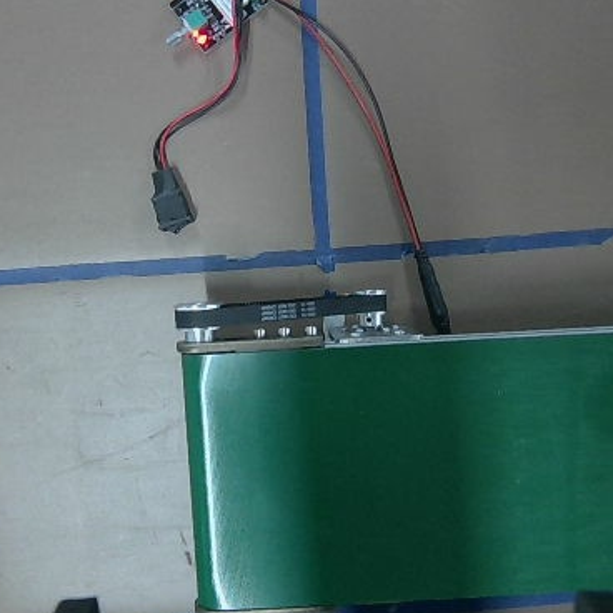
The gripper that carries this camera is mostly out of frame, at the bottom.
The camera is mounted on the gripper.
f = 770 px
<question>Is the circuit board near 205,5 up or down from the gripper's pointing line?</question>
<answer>Shift up.</answer>
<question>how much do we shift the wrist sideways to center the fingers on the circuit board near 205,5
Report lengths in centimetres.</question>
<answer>It comes to 5.5 centimetres to the left.</answer>
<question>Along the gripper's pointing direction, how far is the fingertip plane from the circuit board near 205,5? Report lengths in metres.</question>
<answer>About 0.334 metres.</answer>
